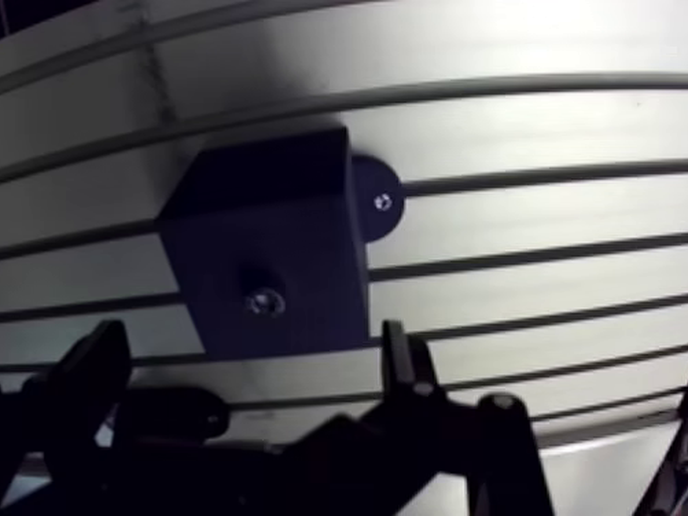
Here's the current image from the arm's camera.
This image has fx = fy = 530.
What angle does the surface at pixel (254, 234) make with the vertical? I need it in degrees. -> 89 degrees
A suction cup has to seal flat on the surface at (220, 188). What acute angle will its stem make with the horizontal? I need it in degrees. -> 0 degrees
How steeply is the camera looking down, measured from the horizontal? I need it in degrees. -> 56 degrees
